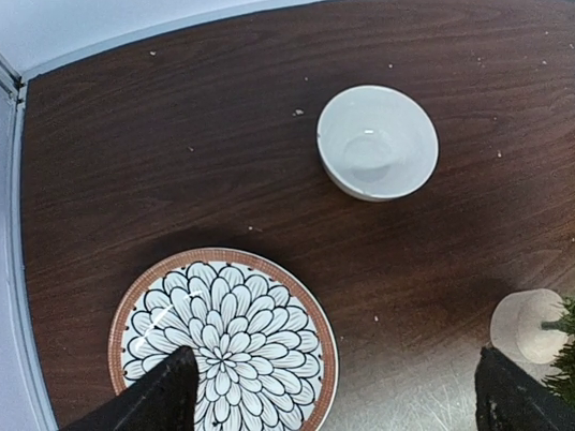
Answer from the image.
Which horizontal direction in the frame leads the plate @ (256, 329) to the white bowl @ (379, 146)?
right

To put the white bowl @ (379, 146) at the plate @ (256, 329), which way in the frame must it move? Answer with up or down.
down

